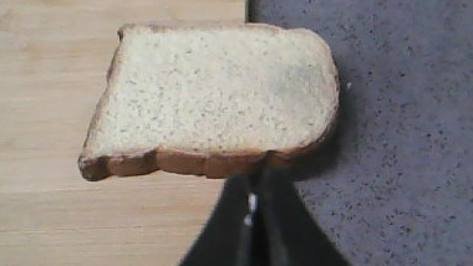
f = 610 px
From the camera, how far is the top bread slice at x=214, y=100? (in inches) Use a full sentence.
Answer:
In this image, the depth of the top bread slice at x=214, y=100 is roughly 13.7 in.
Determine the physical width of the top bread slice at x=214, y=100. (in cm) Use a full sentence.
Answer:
The physical width of the top bread slice at x=214, y=100 comes out to 13.6 cm.
